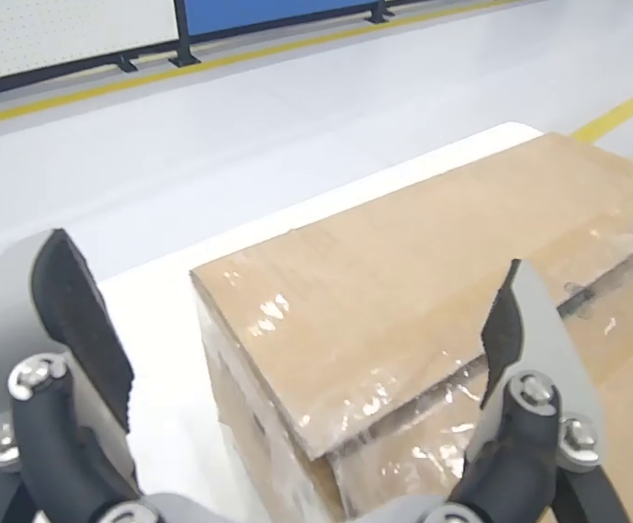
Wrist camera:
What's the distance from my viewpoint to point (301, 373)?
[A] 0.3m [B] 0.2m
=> B
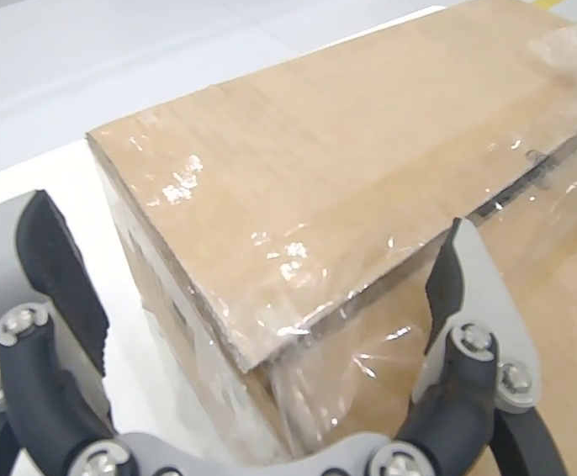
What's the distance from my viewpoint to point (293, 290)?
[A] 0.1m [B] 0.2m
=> A
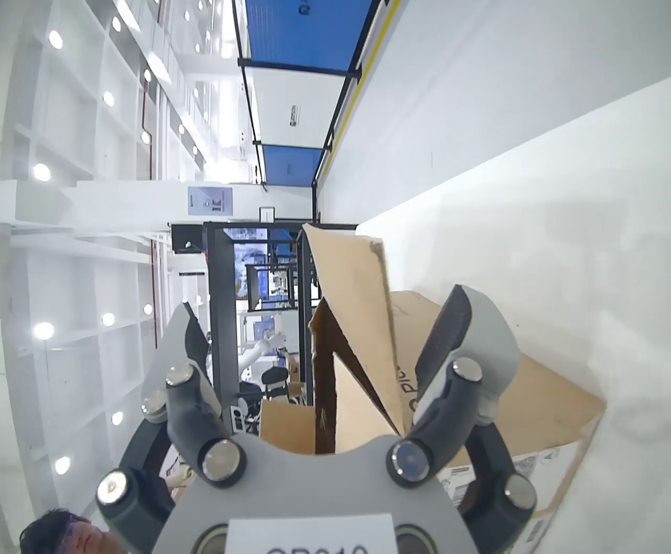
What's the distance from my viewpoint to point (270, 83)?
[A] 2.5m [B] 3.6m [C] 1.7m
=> A
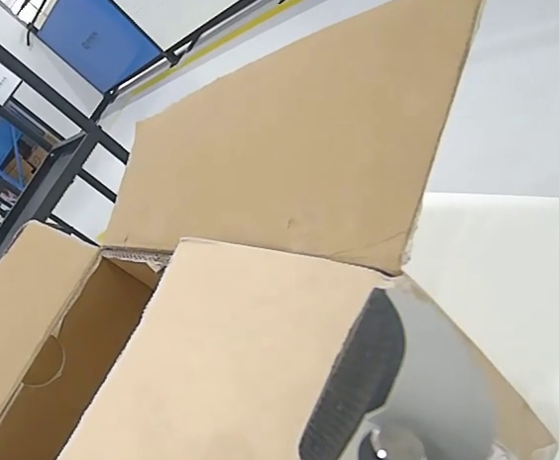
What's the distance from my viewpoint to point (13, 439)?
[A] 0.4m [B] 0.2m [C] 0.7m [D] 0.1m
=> A
